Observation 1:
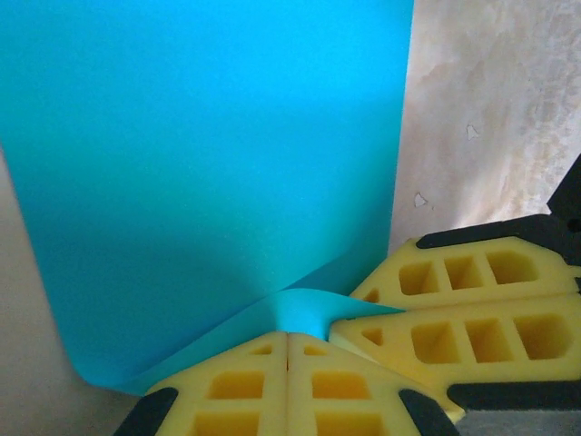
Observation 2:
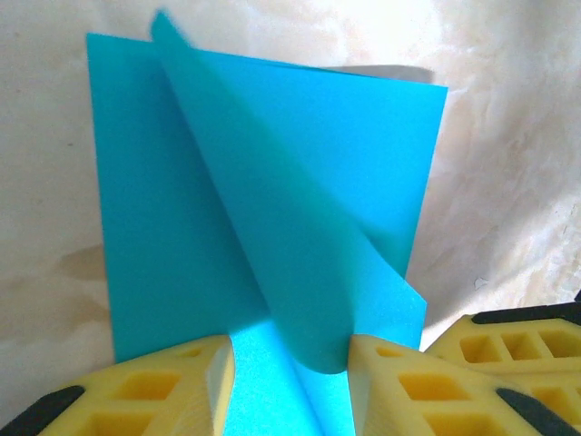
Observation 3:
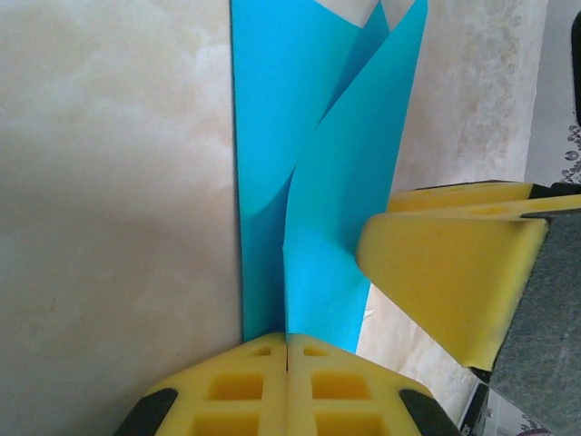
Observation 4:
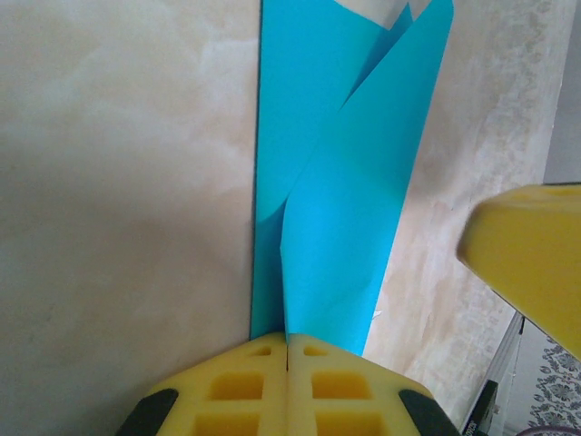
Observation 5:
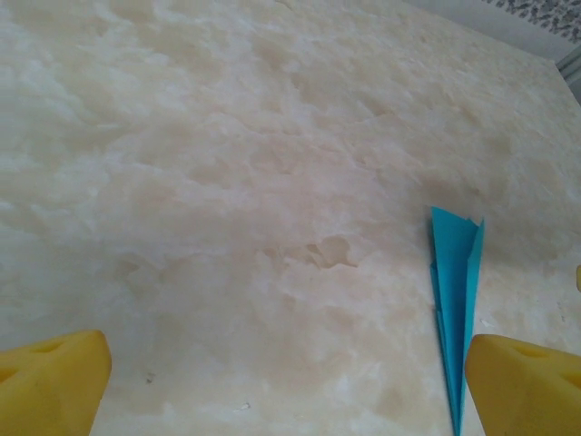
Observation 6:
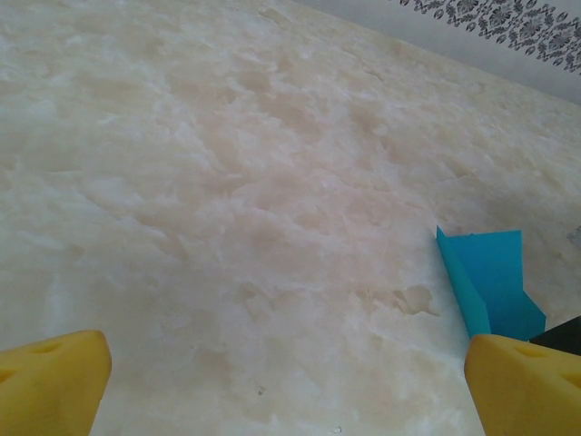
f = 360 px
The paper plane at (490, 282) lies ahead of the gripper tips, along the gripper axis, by 8 in.
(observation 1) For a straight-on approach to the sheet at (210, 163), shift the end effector 1 in to the left and 2 in up.
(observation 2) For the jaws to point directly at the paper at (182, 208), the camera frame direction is up.
